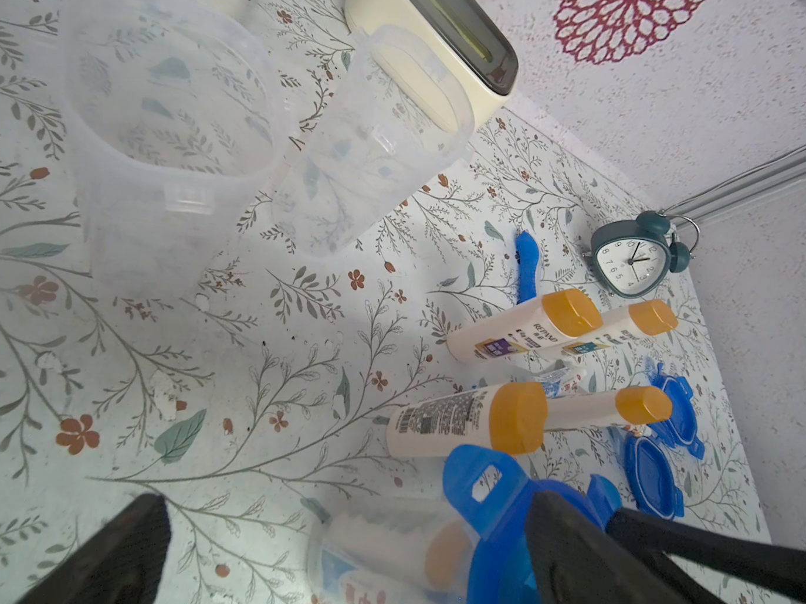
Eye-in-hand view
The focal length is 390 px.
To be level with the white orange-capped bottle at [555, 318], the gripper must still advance 18.1 centimeters.
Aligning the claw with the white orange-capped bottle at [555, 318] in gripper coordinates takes 14.2 centimeters to the right and 5.7 centimeters down.
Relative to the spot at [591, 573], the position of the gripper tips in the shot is higher.
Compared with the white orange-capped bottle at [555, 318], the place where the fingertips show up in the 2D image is lower.
